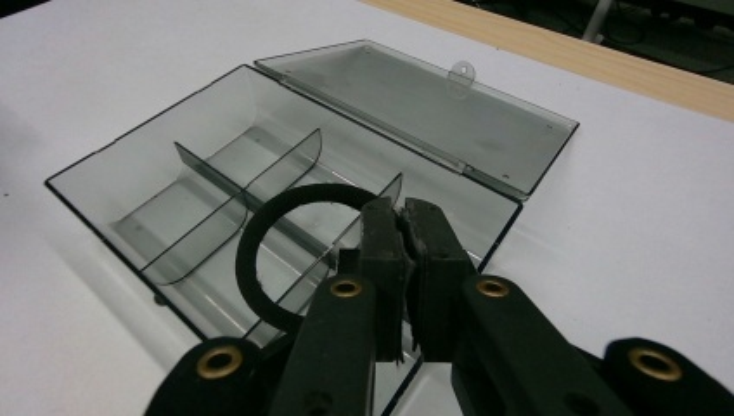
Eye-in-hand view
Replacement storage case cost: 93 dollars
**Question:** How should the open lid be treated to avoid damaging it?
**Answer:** Don't press or lean on it

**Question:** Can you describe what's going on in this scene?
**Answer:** A black gripper is in front of a clear, smoky plastic case that lies open on a white surface, with a black ring beside its jaws. The case has thin partitions inside and looks otherwise empty.

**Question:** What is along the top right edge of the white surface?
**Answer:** A light wood-coloured strip

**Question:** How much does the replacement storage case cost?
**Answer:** The replacement storage case costs 93 dollars.

**Question:** Tell me how far into the scene the box @ [111, 182] sits, measured from the camera. Give it in centimeters.
**Answer:** 19.7 centimeters

